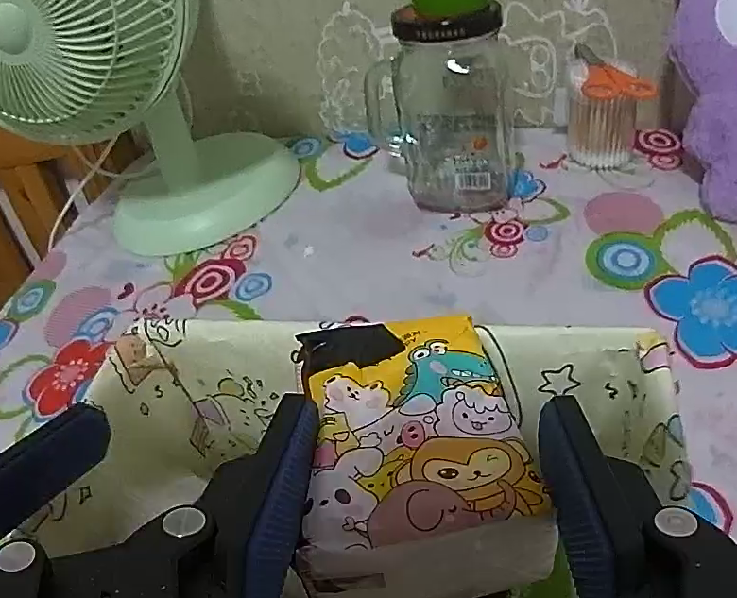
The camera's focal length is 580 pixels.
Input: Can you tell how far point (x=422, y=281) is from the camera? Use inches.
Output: 14.2 in.
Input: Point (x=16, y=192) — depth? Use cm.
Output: 66.7 cm.
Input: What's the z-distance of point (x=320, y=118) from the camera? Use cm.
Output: 54.3 cm.
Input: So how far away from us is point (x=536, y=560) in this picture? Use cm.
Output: 10.8 cm.
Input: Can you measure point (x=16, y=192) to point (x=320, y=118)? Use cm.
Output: 44.6 cm.
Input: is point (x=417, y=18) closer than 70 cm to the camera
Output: Yes.
